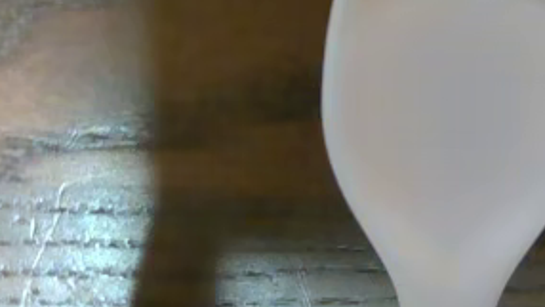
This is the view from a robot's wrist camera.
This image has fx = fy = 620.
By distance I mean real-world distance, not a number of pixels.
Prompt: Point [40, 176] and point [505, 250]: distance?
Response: 6.6 cm

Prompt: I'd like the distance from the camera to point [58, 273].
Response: 9.9 cm

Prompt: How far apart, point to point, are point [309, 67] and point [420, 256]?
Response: 2.9 cm

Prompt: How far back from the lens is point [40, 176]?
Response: 9.4 cm

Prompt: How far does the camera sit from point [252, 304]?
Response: 9.5 cm

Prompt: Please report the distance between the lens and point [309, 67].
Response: 8.2 cm

